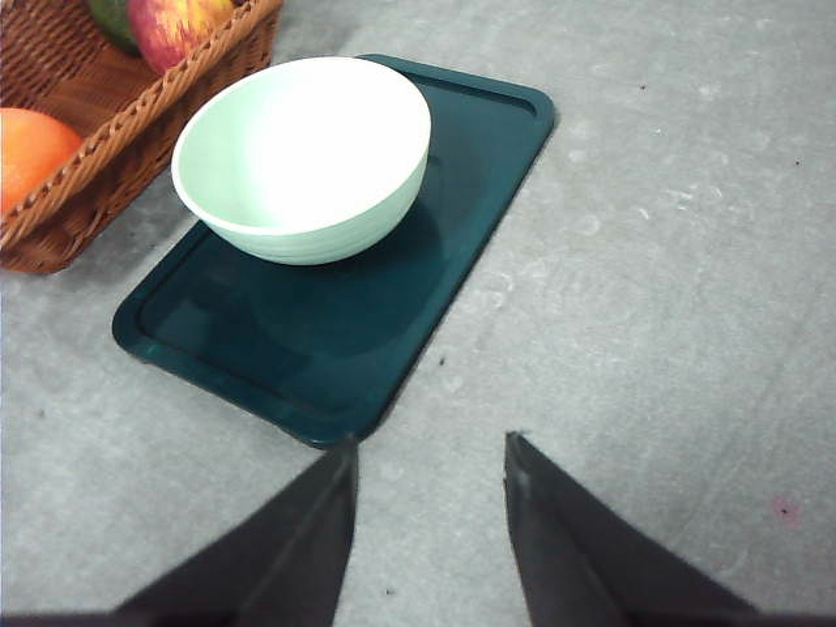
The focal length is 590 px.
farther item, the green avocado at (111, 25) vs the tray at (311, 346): The green avocado.
